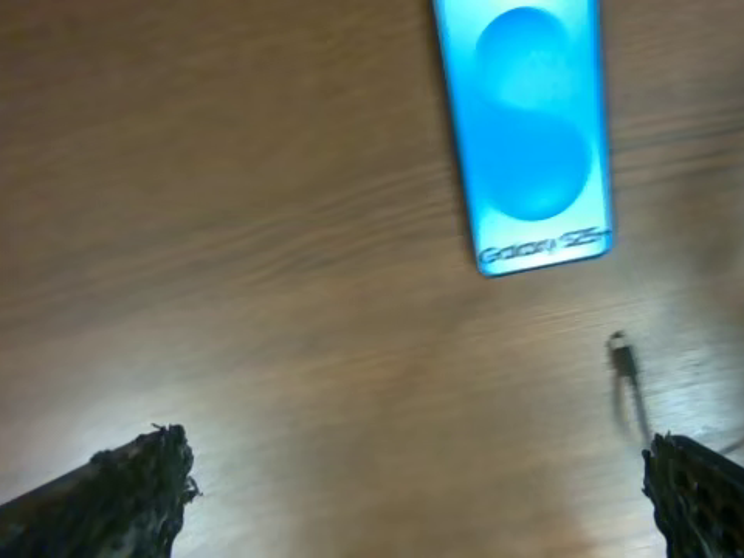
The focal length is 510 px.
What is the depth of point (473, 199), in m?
0.26
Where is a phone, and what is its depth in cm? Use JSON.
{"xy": [521, 47], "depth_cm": 23.9}
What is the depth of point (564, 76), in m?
0.24
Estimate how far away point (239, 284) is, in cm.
28.1
